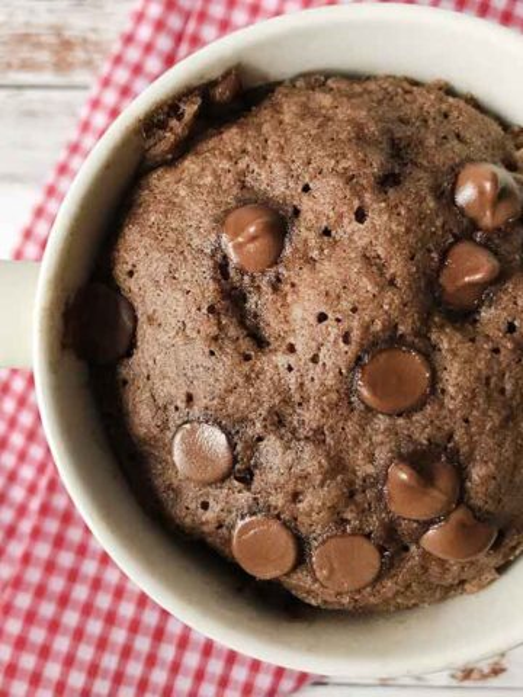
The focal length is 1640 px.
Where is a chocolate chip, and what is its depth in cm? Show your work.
Pixel: (100, 324)
Edges: (95, 282), (103, 363)
Size in pixels = √((103 − 95)² + (363 − 282)²) = 81 px
Actual size ≈ 1.2 cm
Depth = focal length × actual size / size in pixels = 1640 × 1.2 / 81 = 24.3 cm
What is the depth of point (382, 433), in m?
0.223
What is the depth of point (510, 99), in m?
0.235
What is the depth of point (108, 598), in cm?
27.6
